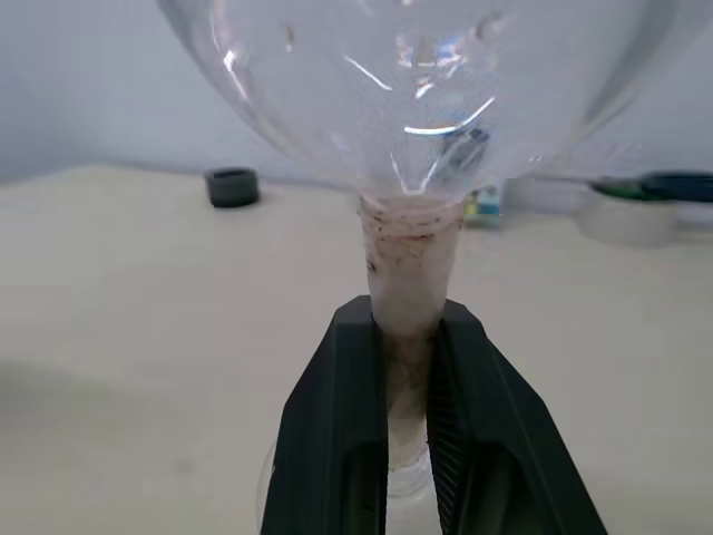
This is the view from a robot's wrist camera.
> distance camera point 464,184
0.066 metres
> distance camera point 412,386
0.082 metres
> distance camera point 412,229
0.065 metres
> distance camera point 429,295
0.072 metres
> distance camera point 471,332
0.077 metres
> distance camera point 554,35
0.067 metres
